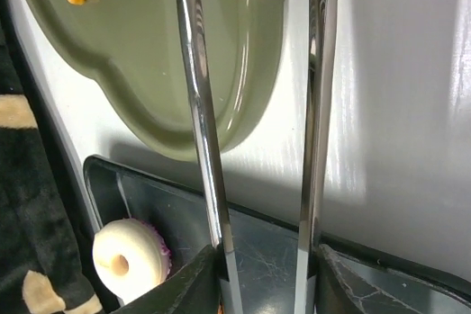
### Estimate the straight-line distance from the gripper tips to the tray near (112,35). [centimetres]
19.2 centimetres

